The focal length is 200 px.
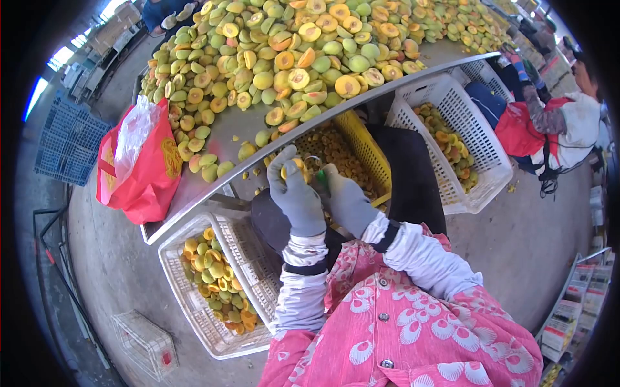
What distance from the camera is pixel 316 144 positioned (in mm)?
918

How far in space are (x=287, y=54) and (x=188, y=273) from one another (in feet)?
2.984

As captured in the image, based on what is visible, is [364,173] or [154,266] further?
[154,266]

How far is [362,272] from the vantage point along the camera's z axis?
416 mm

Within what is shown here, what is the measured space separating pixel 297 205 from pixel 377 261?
0.235 meters

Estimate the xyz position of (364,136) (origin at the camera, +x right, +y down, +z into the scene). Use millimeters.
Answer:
(157, -227, 647)

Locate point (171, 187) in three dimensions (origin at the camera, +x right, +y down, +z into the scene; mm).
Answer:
(-452, -46, 492)

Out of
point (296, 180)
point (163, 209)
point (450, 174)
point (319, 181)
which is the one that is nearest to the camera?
point (296, 180)

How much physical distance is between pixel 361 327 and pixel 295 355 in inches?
4.30

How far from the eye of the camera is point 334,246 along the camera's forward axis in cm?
39.2

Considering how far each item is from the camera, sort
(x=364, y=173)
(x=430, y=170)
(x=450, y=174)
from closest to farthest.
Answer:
(x=430, y=170)
(x=450, y=174)
(x=364, y=173)

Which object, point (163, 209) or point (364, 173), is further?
point (364, 173)

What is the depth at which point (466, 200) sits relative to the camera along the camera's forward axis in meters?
0.539

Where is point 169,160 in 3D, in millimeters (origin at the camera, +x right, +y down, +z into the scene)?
(-396, -112, 412)

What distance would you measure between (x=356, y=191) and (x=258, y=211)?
291 millimetres

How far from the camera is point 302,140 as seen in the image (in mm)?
923

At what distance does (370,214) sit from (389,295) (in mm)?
141

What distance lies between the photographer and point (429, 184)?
0.455 metres

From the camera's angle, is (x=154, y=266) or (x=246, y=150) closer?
(x=246, y=150)

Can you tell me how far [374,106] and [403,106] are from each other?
28.2 cm

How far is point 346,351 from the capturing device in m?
0.197

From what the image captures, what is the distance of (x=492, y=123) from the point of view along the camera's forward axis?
0.551 metres

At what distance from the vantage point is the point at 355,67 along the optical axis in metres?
0.471
